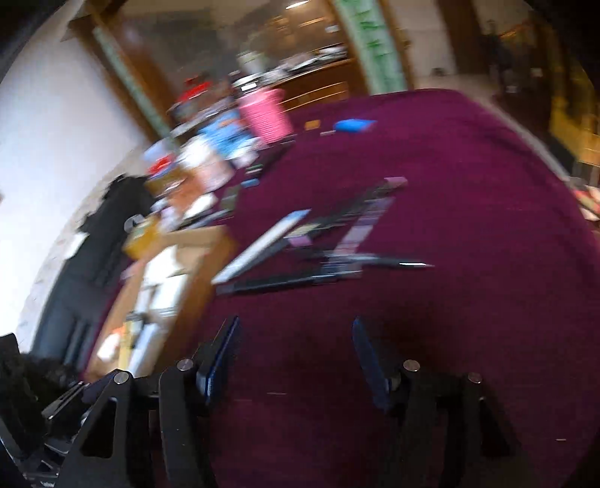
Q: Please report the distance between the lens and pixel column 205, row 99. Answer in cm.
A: About 40.8 cm.
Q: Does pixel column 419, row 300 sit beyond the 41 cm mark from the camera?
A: No.
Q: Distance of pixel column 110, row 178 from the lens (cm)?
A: About 119.3 cm.
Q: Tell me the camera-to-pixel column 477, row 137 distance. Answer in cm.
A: About 25.1 cm.
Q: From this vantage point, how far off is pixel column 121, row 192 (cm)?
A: About 112.3 cm.
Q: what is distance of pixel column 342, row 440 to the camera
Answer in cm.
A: About 12.4 cm.
